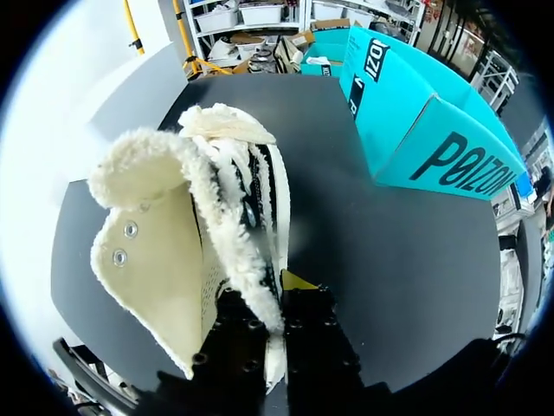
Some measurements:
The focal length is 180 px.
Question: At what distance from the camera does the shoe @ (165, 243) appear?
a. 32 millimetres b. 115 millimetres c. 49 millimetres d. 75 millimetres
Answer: b

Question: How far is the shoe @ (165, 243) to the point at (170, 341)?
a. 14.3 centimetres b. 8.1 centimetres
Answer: b

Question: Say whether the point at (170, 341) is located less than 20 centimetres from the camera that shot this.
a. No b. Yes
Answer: b

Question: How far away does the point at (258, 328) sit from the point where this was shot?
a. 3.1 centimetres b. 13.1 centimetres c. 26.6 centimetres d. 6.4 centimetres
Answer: d

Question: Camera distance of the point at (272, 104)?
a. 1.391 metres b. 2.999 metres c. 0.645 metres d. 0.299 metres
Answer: d

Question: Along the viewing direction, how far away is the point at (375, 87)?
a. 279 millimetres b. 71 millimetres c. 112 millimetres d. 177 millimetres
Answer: d

